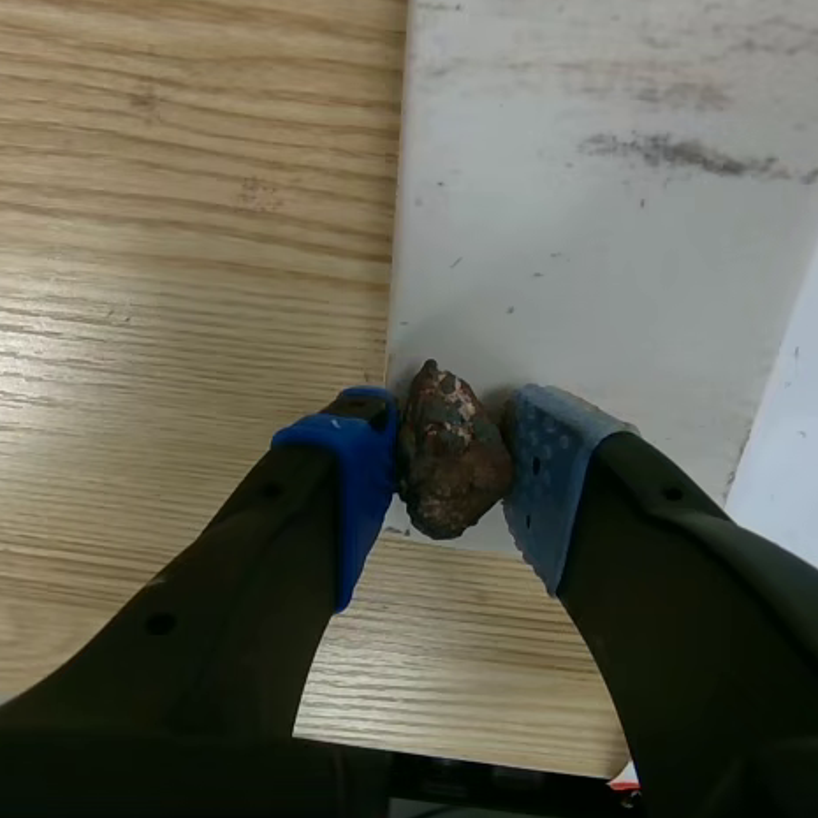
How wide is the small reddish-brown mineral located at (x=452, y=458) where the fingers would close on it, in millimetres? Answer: Somewhere near 20 mm.
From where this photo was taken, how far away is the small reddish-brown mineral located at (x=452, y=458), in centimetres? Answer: About 12.4 cm from the camera.
